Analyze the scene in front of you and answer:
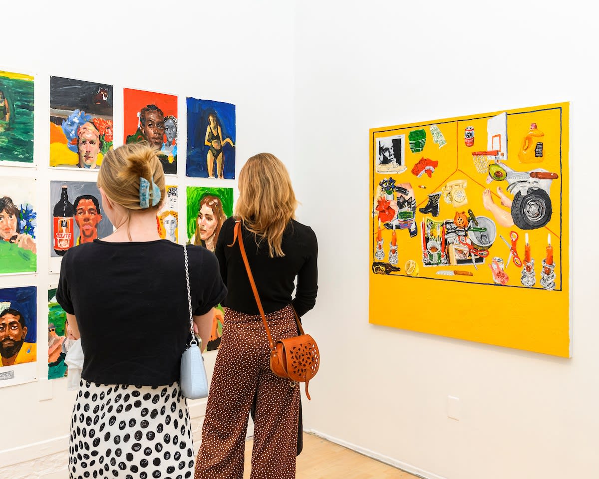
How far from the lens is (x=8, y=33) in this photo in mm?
2680

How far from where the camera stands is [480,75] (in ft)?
9.37

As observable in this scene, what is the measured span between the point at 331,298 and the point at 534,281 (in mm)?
1361

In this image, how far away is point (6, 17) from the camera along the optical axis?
2.67 m

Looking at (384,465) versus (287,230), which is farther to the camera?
(384,465)

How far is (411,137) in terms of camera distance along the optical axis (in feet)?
10.3

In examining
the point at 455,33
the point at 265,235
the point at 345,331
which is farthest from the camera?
the point at 345,331

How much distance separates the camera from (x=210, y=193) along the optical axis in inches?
136

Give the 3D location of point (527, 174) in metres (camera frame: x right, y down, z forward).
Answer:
(1.09, -0.31, 2.66)

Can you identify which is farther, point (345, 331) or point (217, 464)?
point (345, 331)

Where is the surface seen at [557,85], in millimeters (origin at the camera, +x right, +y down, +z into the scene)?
(1193, -712, 2588)

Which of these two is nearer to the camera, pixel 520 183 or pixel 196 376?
pixel 196 376

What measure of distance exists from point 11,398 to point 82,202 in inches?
40.4

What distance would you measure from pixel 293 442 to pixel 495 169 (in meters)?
1.64

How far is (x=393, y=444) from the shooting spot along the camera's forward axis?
129 inches

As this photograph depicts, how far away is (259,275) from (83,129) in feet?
4.27

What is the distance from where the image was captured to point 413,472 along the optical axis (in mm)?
3162

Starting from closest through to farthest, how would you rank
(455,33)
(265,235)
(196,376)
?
1. (196,376)
2. (265,235)
3. (455,33)

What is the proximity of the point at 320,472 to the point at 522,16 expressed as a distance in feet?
8.63

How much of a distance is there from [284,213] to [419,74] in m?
1.33

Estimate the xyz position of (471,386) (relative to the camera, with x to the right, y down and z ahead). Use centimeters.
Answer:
(90, 77, 293)

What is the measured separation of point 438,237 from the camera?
3.01 m

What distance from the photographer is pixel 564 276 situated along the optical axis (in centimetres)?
256
